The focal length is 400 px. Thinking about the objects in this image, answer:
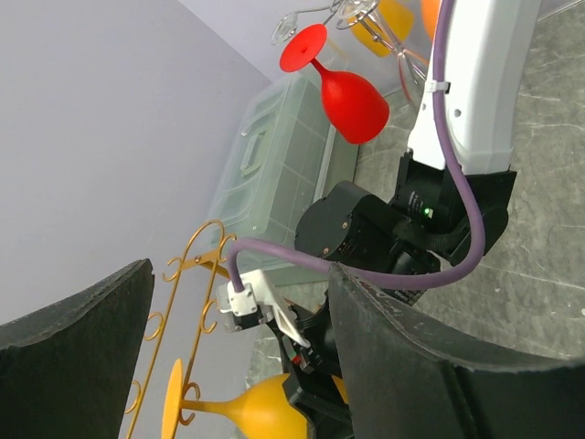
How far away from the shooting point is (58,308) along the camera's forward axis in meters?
0.089

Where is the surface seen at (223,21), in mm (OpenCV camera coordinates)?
(-160, -456, 897)

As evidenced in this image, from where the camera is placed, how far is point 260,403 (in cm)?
35.8

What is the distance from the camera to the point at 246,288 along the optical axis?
0.313 metres

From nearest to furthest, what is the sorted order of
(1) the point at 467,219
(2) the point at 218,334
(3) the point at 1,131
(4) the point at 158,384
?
1. (1) the point at 467,219
2. (3) the point at 1,131
3. (4) the point at 158,384
4. (2) the point at 218,334

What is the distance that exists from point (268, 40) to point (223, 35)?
110 millimetres

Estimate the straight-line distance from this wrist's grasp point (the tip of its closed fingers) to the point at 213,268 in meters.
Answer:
0.318

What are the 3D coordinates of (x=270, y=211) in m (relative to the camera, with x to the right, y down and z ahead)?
(-0.040, -0.013, 0.672)

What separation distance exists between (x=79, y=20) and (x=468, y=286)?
0.820 meters

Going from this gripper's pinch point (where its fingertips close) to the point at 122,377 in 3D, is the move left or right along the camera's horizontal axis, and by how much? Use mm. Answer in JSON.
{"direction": "left", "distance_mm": 30}

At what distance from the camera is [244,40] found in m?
0.933

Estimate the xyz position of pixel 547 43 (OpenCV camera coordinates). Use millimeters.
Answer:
(413, -287, 682)

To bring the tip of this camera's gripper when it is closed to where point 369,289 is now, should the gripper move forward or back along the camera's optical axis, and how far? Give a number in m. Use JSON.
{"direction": "back", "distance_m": 0.034}

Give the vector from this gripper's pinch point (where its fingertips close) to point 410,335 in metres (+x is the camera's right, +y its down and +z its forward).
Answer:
(0.044, 0.005, -0.065)

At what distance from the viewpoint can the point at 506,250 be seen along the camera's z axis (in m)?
0.561

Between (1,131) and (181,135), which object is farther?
(181,135)

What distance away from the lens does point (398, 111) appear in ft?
2.851

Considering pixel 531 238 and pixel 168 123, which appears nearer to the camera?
pixel 531 238

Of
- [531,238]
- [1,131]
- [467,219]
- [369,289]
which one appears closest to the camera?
[369,289]

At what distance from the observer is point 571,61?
633 millimetres

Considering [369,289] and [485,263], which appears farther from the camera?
[485,263]

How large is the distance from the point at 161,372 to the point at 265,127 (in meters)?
0.512

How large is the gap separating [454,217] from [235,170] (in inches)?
22.42

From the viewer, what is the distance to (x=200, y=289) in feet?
2.569

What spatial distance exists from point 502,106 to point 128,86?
692 mm

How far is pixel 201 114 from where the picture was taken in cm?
86.1

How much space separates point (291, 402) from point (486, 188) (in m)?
0.212
